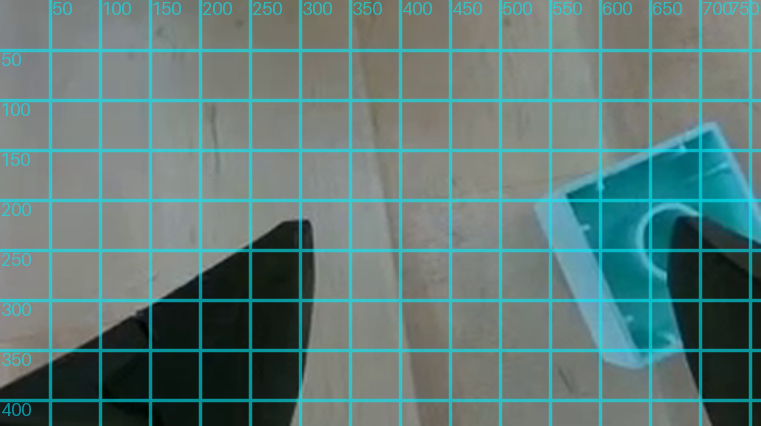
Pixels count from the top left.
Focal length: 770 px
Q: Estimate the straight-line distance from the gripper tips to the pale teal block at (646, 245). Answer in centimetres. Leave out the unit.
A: 3.3
